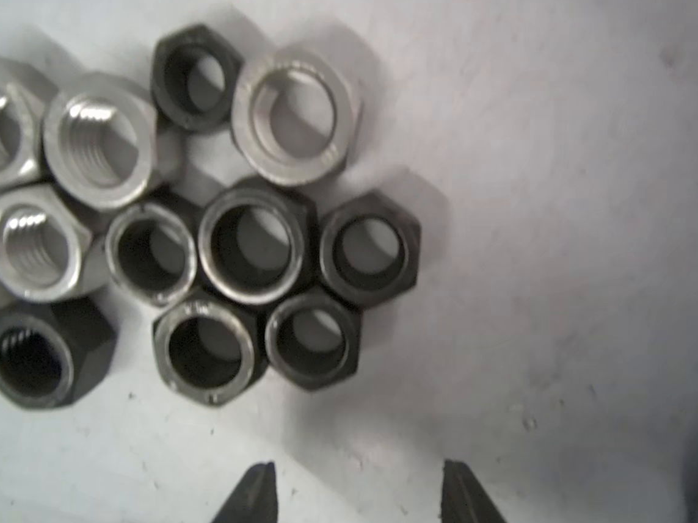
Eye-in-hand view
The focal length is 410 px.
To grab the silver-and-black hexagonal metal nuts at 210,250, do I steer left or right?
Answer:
left
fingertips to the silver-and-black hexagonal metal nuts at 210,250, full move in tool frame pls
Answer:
left by 3.3 cm / up by 5.0 cm / forward by 1.4 cm
